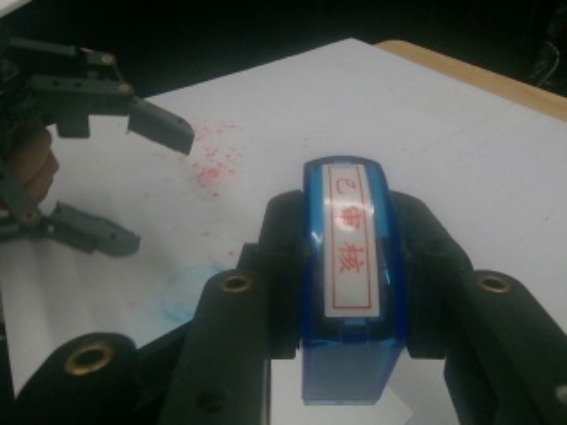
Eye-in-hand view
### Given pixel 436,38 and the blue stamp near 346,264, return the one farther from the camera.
Pixel 436,38, it's more distant.

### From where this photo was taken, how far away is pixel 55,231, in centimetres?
Estimated at 18.8 cm.

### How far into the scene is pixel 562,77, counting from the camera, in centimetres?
Close to 157.5 cm.

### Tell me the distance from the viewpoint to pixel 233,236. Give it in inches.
Approximately 11.3 in.

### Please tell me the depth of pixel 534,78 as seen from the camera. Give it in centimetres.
The camera is 159.6 cm from pixel 534,78.

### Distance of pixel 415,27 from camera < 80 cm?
Nope.

